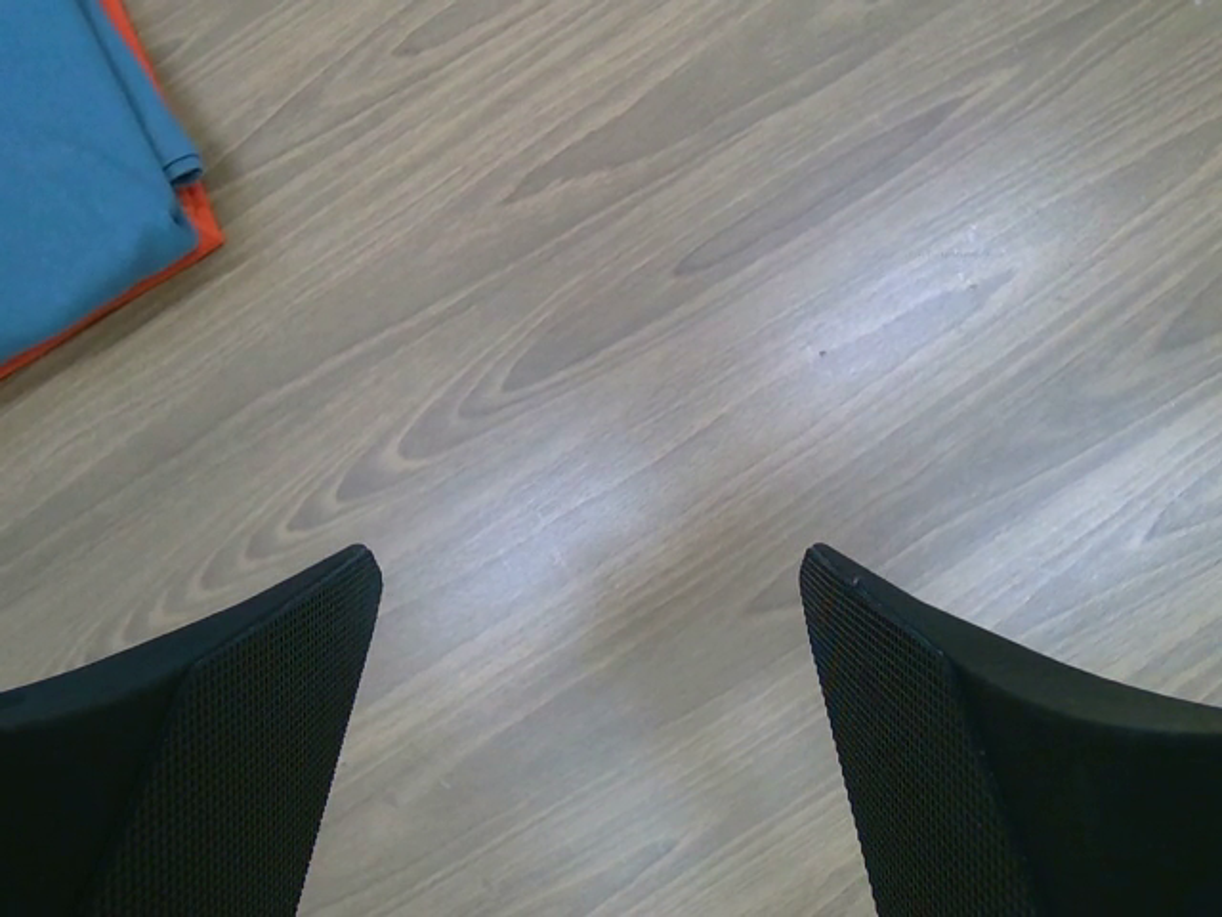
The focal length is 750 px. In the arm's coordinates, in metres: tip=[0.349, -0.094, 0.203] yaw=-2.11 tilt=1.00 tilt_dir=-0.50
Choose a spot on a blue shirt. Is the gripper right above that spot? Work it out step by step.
Blue shirt: at (77, 172)
Spot straight below the gripper: (632, 552)
Offset right in the picture ~ -0.236 m
Offset up in the picture ~ 0.164 m
Picture right, in the arm's axes = (cos(yaw), sin(yaw)) = (cos(-2.11), sin(-2.11)) = (-0.513, -0.858)
Picture up, in the arm's axes = (-sin(yaw), cos(yaw)) = (0.858, -0.513)
Move = offset right * picture right + offset up * picture up = -0.236 * (-0.513, -0.858) + 0.164 * (0.858, -0.513) = (0.262, 0.118) m
Target = tip + move = (0.349, -0.094) + (0.262, 0.118) = (0.611, 0.024) m
Length of the move = sqrt(0.262**2 + 0.118**2) = 0.287 m
Lined up (within 0.02 m)? 0.287 >= 0.02, so no
